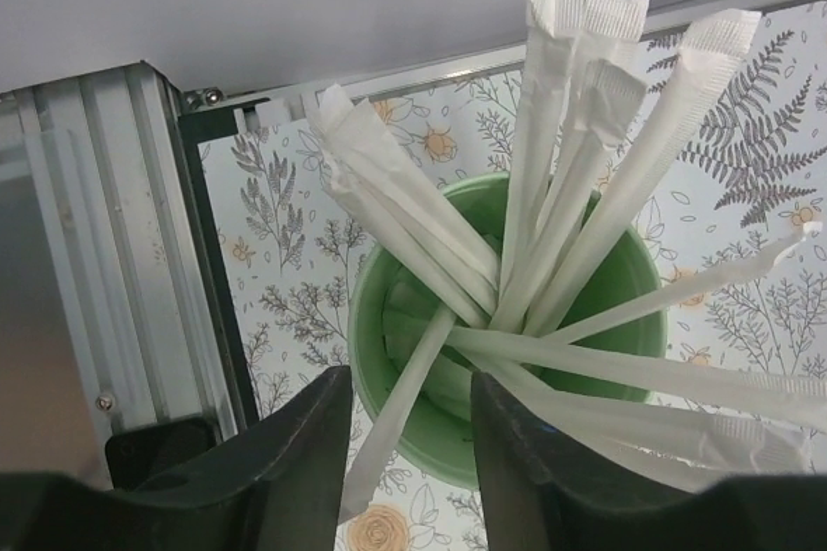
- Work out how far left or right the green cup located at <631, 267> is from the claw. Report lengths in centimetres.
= 7.5 to the right
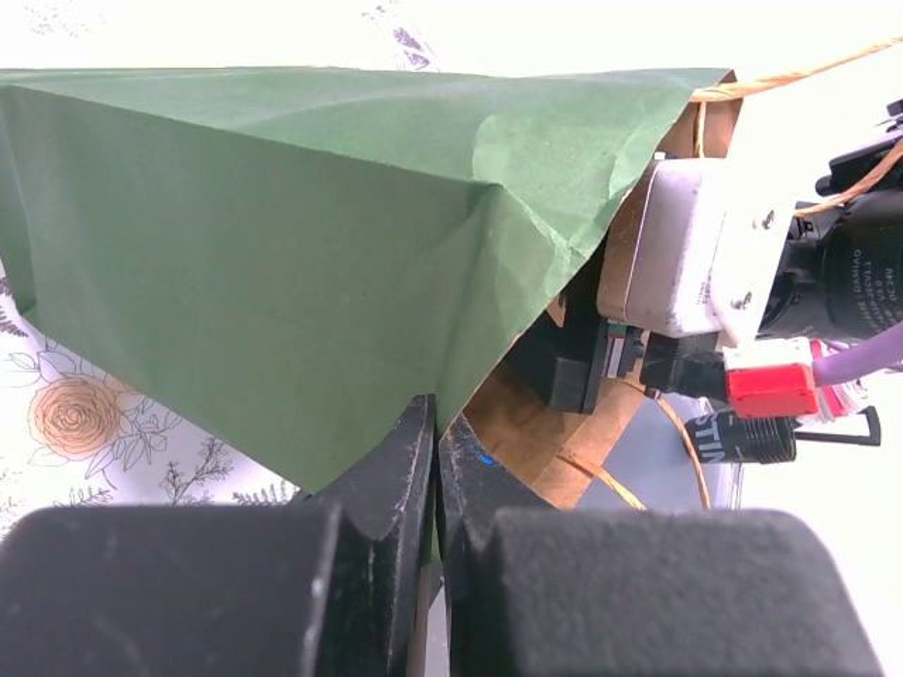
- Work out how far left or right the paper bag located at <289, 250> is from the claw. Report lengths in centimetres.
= 3.8 to the left
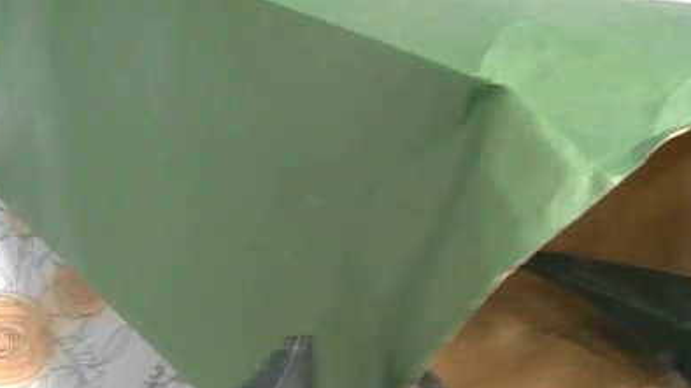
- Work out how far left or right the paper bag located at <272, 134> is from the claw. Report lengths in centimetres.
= 1.5 to the left
